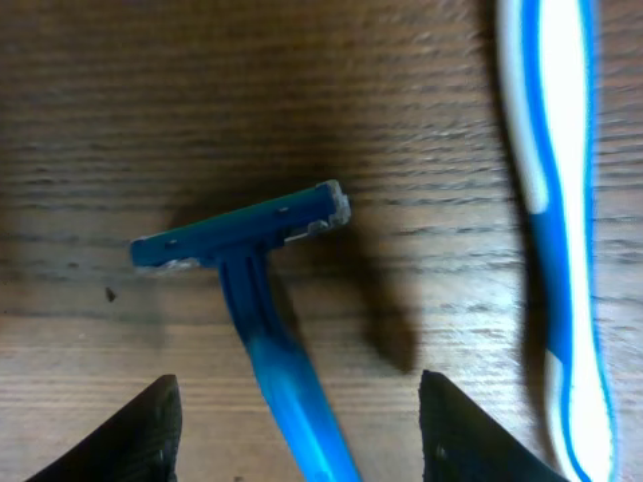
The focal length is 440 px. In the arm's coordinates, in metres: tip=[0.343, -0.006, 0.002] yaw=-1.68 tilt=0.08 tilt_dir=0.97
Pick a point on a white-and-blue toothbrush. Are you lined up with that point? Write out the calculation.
White-and-blue toothbrush: pixel (544, 34)
Spot straight below the gripper: (288, 398)
Gap right in the picture ≈ 0.040 m
Gap up in the picture ≈ 0.073 m
Picture right, in the arm's axes = (cos(yaw), sin(yaw)) = (cos(-1.68), sin(-1.68)) = (-0.109, -0.994)
Picture up, in the arm's axes = (-sin(yaw), cos(yaw)) = (0.994, -0.109)
Move = gap right × picture right + gap up × picture up = 0.040 × (-0.109, -0.994) + 0.073 × (0.994, -0.109) = (0.068, -0.048) m
New position = tip + move = (0.343, -0.006) + (0.068, -0.048) = (0.411, -0.054) m
Length of the move = √(0.068² + (-0.048)²) = 0.083 m
Lined up (within 0.02 m)? 0.083 ≥ 0.02, so no
